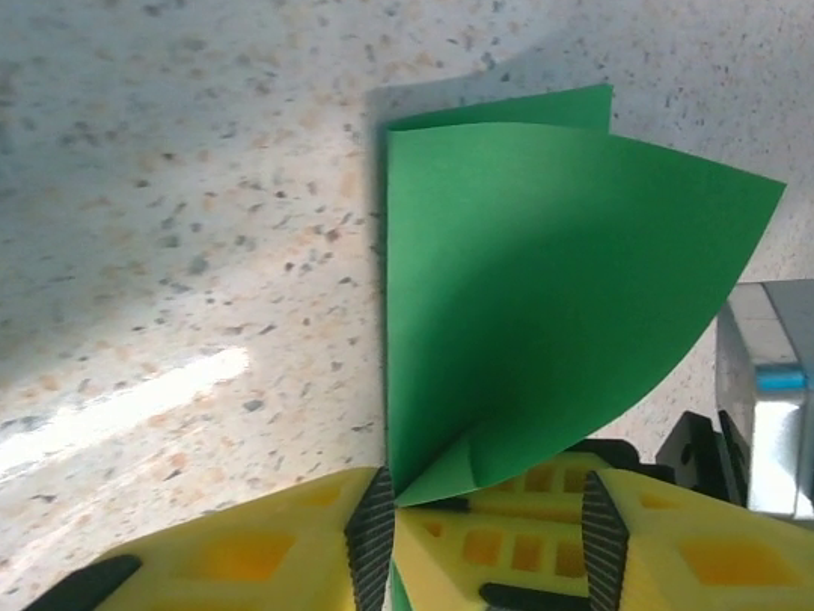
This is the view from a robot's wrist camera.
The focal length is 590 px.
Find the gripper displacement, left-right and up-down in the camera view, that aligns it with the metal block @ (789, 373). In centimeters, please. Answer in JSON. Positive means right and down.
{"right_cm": 5.7, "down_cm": -0.7}
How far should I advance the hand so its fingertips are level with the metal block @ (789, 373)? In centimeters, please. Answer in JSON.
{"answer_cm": 2.4}
